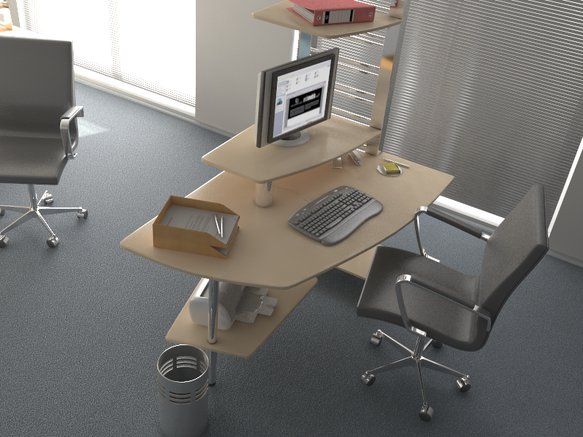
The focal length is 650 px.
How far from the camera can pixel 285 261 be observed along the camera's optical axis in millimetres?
2680

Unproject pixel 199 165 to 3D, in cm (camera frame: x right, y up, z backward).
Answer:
(-66, 38, -470)

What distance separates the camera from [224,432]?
284cm

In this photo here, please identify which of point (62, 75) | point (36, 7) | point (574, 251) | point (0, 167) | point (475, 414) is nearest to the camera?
point (475, 414)

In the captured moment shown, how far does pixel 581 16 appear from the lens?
353 centimetres

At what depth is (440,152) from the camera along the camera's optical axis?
4335 mm

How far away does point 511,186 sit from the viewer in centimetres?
418

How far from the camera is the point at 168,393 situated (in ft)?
8.62

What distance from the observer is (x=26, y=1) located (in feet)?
18.8

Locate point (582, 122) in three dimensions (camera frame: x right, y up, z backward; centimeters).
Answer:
(169, 56, -378)

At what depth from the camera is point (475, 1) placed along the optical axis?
378cm

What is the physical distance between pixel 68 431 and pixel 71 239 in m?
1.38

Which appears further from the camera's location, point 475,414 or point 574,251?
point 574,251

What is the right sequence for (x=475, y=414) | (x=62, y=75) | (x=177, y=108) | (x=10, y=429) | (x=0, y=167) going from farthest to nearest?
(x=177, y=108) → (x=62, y=75) → (x=0, y=167) → (x=475, y=414) → (x=10, y=429)

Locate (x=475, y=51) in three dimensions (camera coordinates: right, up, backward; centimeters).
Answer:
(110, 100, -391)

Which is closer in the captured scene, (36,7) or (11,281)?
(11,281)

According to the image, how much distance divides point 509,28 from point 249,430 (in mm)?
2643

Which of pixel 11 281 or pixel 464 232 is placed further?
pixel 464 232

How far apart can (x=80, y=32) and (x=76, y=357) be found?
11.1ft

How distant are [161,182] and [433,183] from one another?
1.98 m

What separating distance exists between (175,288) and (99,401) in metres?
0.82

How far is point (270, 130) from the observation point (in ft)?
9.90

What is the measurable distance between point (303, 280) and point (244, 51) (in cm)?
258
